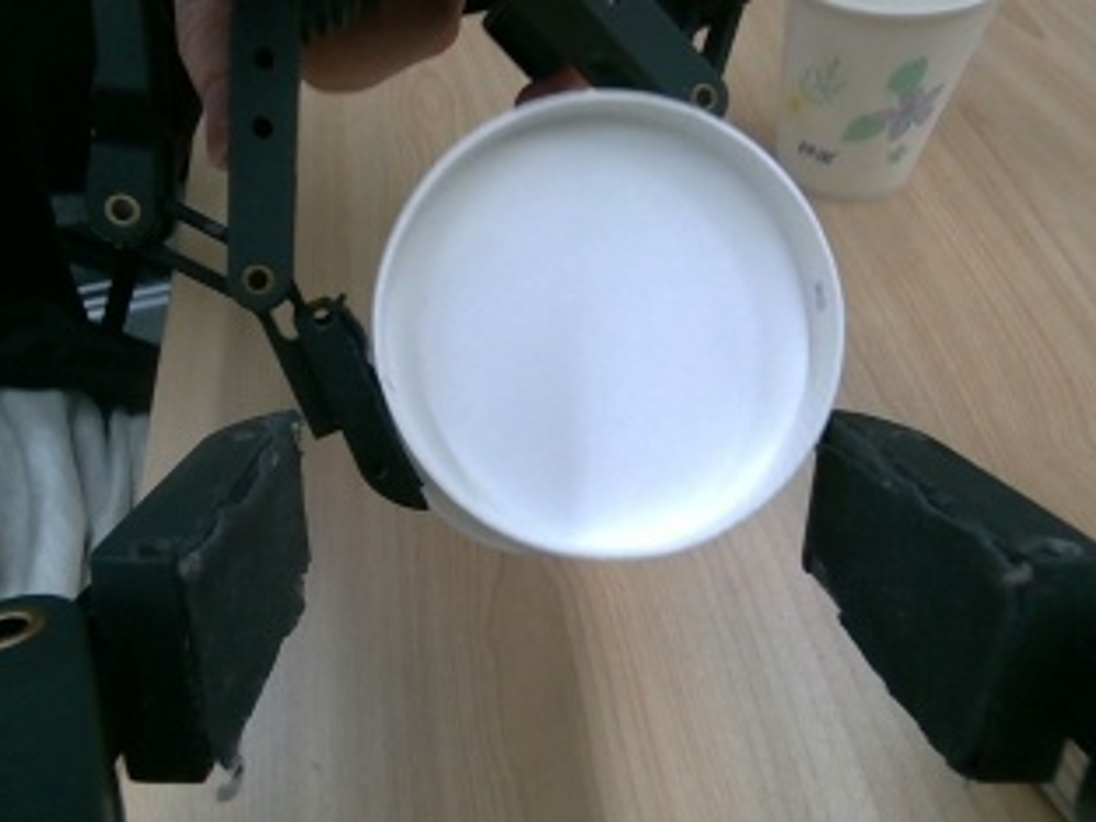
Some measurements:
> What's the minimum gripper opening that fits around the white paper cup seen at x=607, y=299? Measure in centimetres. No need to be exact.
The white paper cup seen at x=607, y=299 measures 6 centimetres across.
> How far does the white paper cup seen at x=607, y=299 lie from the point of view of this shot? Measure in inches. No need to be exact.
The range from the camera to the white paper cup seen at x=607, y=299 is 4 inches.
